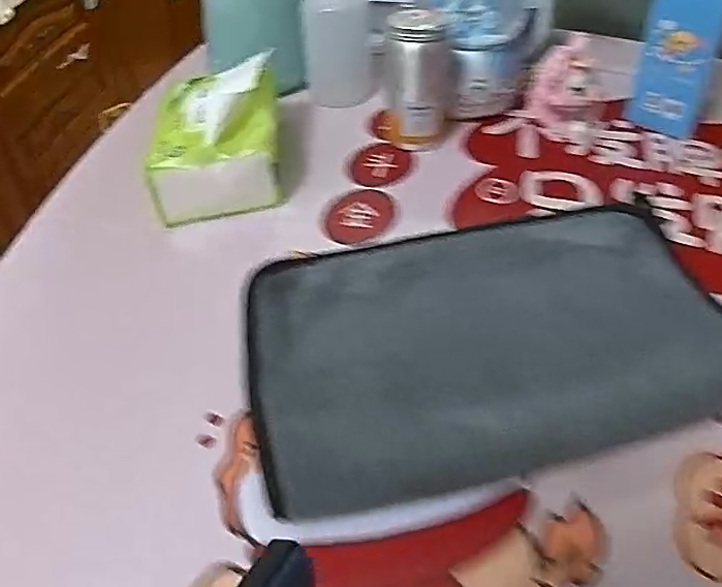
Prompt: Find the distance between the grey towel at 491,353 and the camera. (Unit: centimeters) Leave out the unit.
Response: 35.9

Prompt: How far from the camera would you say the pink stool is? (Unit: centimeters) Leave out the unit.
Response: Not visible.

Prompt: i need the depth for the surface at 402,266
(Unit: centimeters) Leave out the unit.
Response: 42.4

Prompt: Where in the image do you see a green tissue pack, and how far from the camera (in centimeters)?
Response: 216,145, 46.3 cm

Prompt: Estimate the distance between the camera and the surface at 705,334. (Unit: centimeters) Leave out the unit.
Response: 34.1

